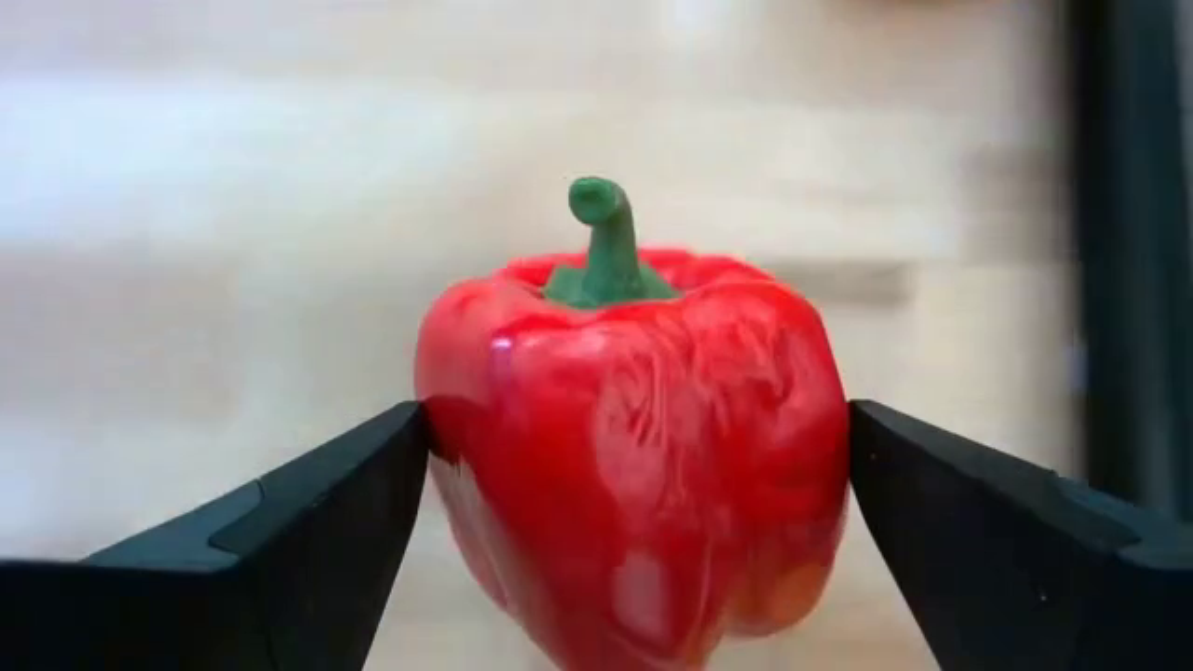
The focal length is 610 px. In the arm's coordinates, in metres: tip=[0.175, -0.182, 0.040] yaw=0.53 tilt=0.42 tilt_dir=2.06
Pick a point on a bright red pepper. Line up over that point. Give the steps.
Bright red pepper: pixel (634, 494)
Going straight down, the gripper lands at: (655, 439)
Error right in the picture ≈ -0.006 m
Error up in the picture ≈ -0.005 m
Picture right, in the arm's axes = (cos(yaw), sin(yaw)) = (cos(0.53), sin(0.53)) = (0.863, 0.506)
Picture up, in the arm's axes = (-sin(yaw), cos(yaw)) = (-0.506, 0.863)
Move = error right × picture right + error up × picture up = -0.006 × (0.863, 0.506) + (-0.005) × (-0.506, 0.863) = (-0.003, -0.007) m
Goal = tip + move = (0.175, -0.182) + (-0.003, -0.007) = (0.172, -0.189) m
Distance to move = √((-0.003)² + (-0.007)²) = 0.008 m
Already lined up (within 0.02 m)? 0.008 < 0.02, so yes
